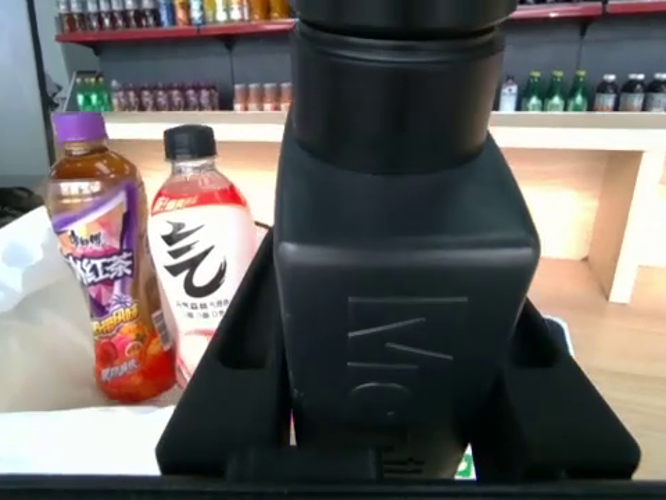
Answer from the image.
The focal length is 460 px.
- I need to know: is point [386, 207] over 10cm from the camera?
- Nope.
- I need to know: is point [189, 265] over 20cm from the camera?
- Yep.
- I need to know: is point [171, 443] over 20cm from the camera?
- Nope.
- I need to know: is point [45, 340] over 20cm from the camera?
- Yep.
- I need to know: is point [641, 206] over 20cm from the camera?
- Yep.
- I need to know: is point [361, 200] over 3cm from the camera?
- Yep.
